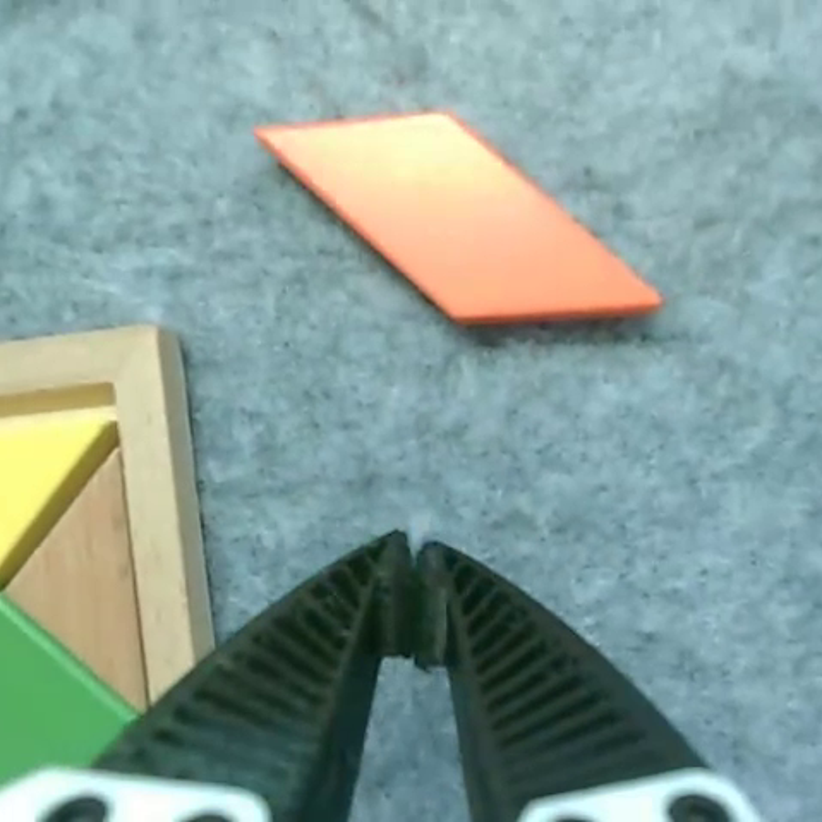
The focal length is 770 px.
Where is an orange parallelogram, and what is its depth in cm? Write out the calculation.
Pixel: (455, 215)
Endpoints: (405, 277), (506, 162)
Size in pixels = √((506 − 405)² + (277 − 162)²) = 153 px
Physical size ≈ 2.6 cm
Depth = focal length × physical size ÷ size in pixels = 770 × 2.6 ÷ 153 = 13.1 cm
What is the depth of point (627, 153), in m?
0.137
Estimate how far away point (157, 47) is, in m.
0.145
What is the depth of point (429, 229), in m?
0.131
